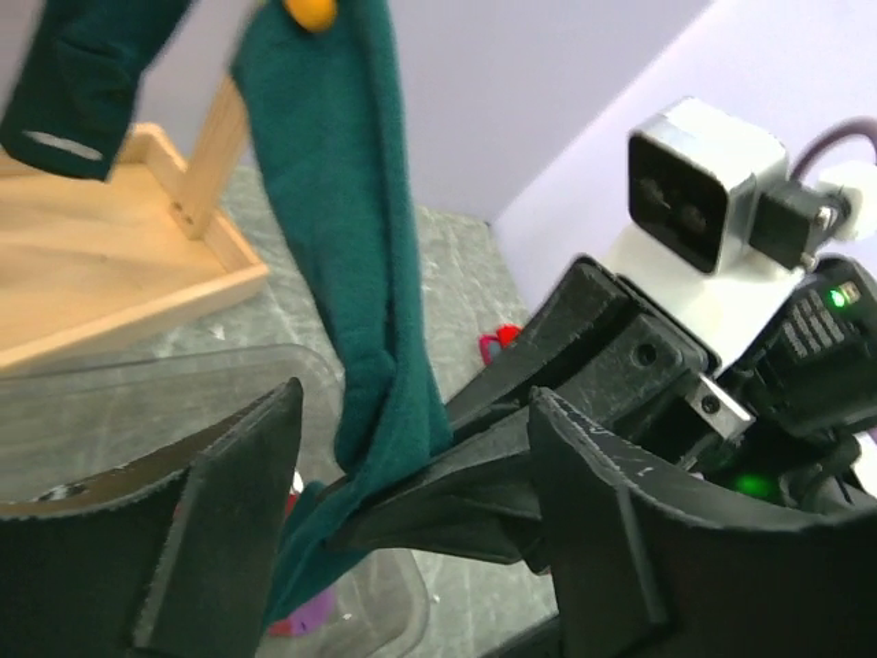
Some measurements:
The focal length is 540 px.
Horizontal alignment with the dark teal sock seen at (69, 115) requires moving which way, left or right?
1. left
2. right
1
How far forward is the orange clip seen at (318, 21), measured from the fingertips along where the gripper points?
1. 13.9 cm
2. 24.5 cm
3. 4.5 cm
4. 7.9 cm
4
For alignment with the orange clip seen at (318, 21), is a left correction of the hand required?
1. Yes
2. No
1
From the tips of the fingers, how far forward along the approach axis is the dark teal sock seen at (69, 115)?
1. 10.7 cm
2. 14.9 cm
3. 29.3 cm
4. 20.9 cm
3
